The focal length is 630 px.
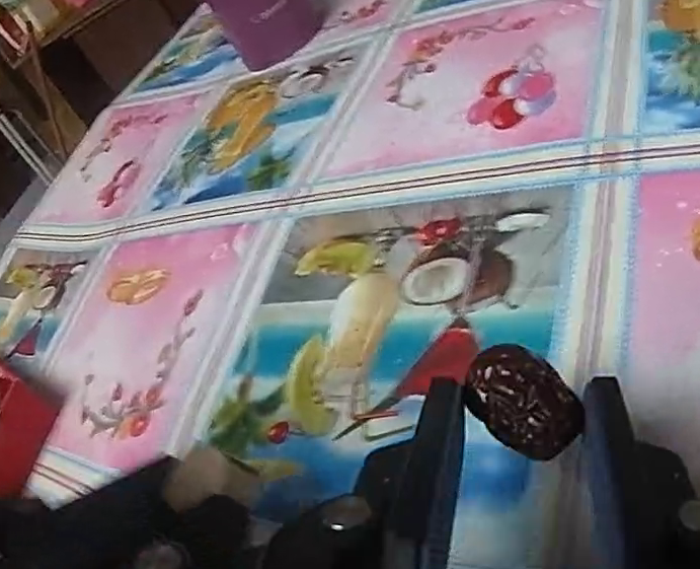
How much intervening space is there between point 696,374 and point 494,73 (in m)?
0.179

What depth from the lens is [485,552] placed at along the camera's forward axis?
0.465 feet

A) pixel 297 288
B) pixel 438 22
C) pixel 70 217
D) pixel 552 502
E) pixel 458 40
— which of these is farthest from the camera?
pixel 70 217

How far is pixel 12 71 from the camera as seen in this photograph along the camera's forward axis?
192.4 centimetres

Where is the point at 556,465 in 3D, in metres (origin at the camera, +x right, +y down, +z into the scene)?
(0.050, 0.046, 0.145)

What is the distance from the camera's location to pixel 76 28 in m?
1.525

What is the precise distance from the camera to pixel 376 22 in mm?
374

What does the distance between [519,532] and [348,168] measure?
0.590 feet

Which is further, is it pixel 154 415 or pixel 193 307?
pixel 193 307

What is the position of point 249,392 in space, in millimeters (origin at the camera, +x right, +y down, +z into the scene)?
(-37, 38, 221)

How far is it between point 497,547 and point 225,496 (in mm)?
67

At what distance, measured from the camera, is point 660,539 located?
2.85 inches

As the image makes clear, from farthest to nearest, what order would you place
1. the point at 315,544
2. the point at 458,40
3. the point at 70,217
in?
the point at 70,217 > the point at 458,40 > the point at 315,544

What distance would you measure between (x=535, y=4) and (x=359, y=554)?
0.298m

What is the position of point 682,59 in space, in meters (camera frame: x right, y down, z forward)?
(0.129, -0.091, 0.212)

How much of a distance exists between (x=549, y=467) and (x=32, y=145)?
2.504 m

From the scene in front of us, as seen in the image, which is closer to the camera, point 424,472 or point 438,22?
point 424,472

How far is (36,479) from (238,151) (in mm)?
205

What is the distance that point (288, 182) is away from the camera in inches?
11.65

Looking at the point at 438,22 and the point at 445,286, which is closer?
the point at 445,286

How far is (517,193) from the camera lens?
21.1 centimetres

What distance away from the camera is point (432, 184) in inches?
9.38

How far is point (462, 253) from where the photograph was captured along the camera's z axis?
207 mm
